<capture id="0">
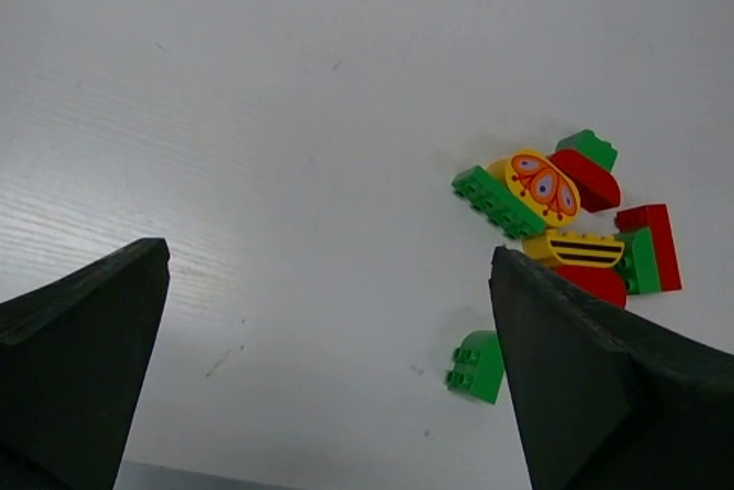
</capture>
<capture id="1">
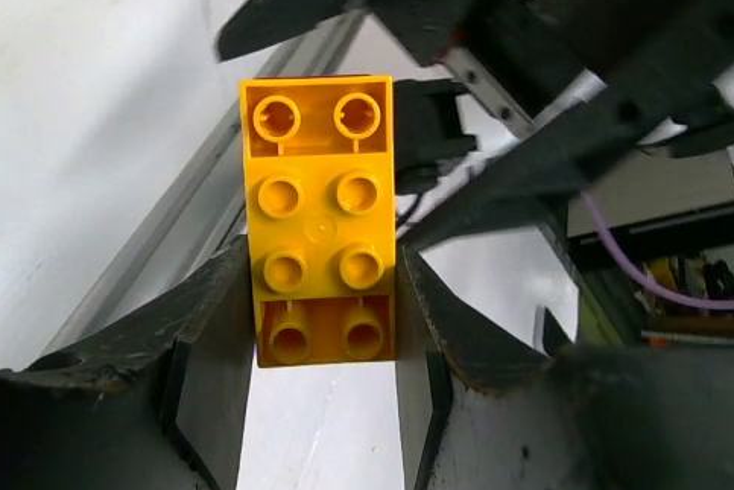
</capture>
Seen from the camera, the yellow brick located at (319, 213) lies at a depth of 5.1 inches.
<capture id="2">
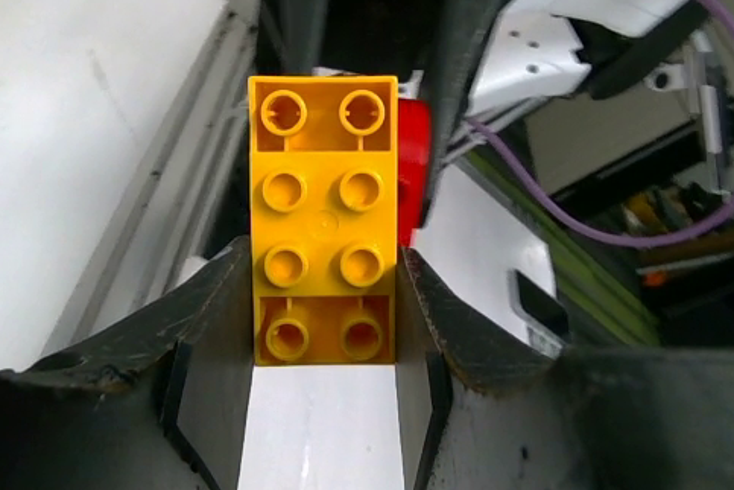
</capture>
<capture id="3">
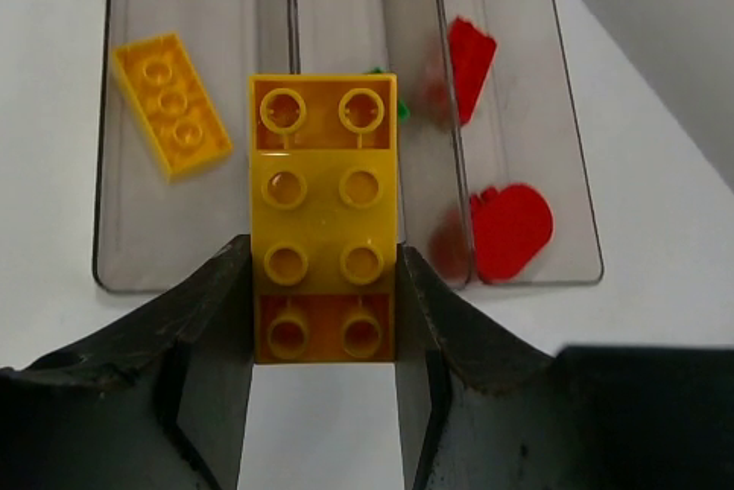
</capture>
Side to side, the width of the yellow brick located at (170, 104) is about 1.4 inches.
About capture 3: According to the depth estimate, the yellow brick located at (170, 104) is 10.7 inches from the camera.
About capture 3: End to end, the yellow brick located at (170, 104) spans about 2.6 inches.
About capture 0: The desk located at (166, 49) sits 15.1 inches from the camera.
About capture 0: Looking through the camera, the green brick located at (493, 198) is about 15.7 inches away.
